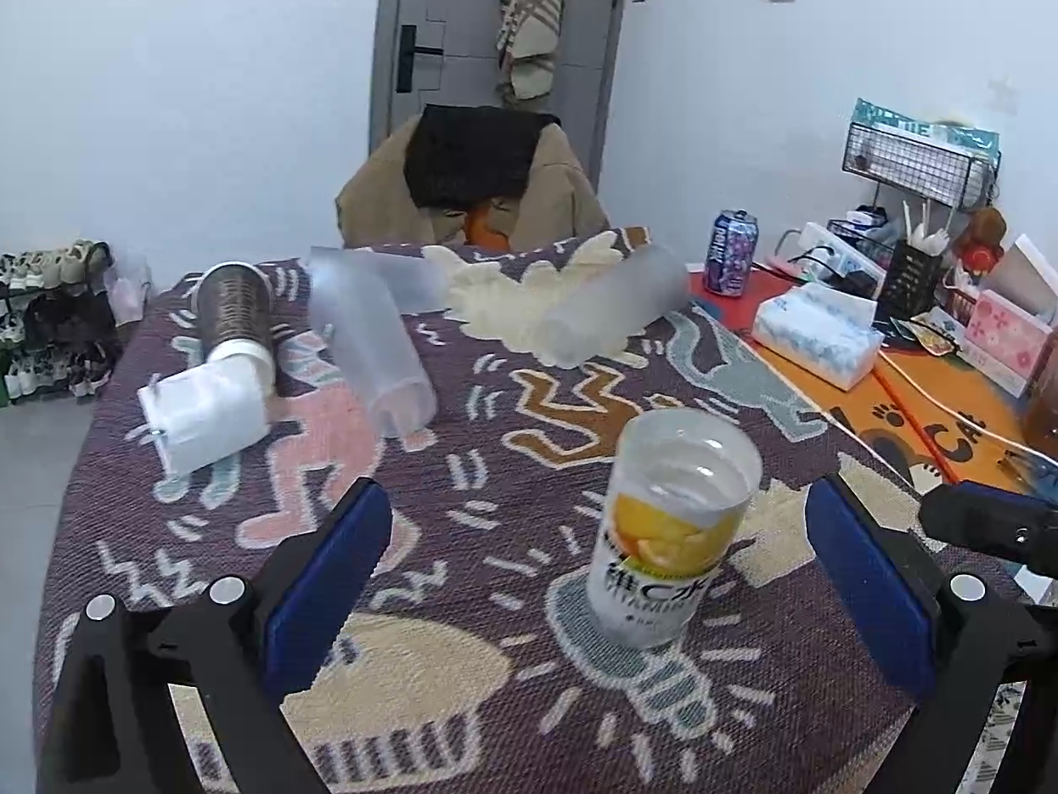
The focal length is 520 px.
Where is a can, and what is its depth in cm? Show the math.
Pixel: (734, 228)
Opposite edges: (721, 295), (739, 210)
Size in the image = sqrt((739 - 721)^2 + (295 - 210)^2) = 87 px
Real size ≈ 12.2 cm
Depth = focal length * real size / size in the image = 520 * 12.2 / 87 = 72.9 cm
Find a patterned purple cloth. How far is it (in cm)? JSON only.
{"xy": [494, 746], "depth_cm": 19.2}
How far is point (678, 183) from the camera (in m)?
1.609
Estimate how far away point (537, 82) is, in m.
1.631
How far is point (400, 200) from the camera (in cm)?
108.0
